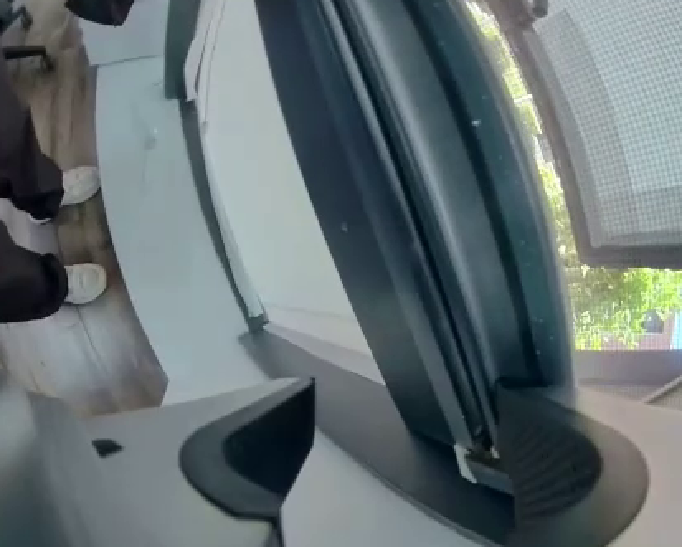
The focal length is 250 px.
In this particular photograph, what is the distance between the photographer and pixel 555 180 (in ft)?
0.779

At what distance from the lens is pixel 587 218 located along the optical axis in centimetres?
21.6

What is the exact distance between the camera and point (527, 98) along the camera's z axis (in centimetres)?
22.3

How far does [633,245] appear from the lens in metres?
0.167

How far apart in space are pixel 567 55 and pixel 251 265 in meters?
0.865

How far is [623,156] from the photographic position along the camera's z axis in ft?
0.523

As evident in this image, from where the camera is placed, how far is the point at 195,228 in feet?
2.665

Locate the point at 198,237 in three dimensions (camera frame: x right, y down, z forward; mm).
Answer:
(-477, -115, 816)

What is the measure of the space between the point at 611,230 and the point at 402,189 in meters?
0.353

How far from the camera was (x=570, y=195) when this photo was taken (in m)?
0.226

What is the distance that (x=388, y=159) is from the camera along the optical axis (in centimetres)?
7.7

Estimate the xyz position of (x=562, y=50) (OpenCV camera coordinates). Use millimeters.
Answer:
(264, -294, 168)

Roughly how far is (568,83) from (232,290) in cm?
97.7

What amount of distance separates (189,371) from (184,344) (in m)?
0.087

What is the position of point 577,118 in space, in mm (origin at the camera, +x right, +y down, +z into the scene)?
(292, -205, 194)

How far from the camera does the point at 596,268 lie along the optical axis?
21.5 centimetres
